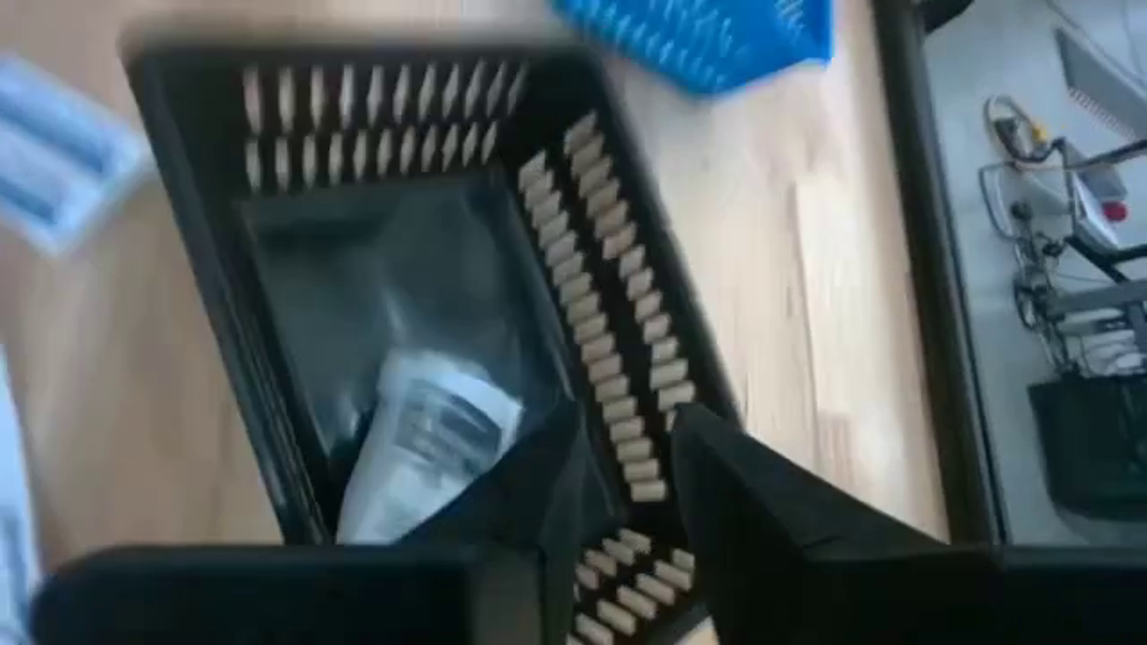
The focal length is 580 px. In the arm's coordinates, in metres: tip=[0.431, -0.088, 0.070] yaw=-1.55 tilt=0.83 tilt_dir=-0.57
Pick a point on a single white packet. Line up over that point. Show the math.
Single white packet: at (422, 430)
Going straight down, the gripper lands at: (479, 450)
Gap right in the picture ≈ -0.017 m
Gap up in the picture ≈ 0.004 m
Picture right, in the arm's axes = (cos(yaw), sin(yaw)) = (cos(-1.55), sin(-1.55)) = (0.021, -1.000)
Picture up, in the arm's axes = (-sin(yaw), cos(yaw)) = (1.000, 0.021)
Move = gap right × picture right + gap up × picture up = -0.017 × (0.021, -1.000) + 0.004 × (1.000, 0.021) = (0.004, 0.017) m
Goal = tip + move = (0.431, -0.088) + (0.004, 0.017) = (0.435, -0.071) m
Distance to move = √(0.004² + 0.017²) = 0.017 m
Lined up already (within 0.02 m)? 0.017 < 0.02, so yes
